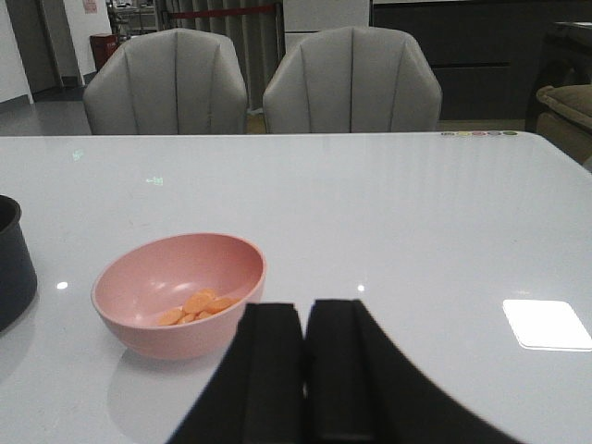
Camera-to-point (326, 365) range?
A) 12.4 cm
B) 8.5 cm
B
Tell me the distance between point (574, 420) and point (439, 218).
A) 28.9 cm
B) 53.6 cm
A
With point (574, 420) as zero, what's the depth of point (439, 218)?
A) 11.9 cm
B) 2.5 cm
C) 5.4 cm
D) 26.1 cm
D
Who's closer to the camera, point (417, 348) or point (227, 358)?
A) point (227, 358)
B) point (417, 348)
A
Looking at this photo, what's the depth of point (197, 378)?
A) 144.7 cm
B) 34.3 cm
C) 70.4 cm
B
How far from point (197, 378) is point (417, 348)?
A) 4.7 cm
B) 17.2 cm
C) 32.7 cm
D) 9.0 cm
B
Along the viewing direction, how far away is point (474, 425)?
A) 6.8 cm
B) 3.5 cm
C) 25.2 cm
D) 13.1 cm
A
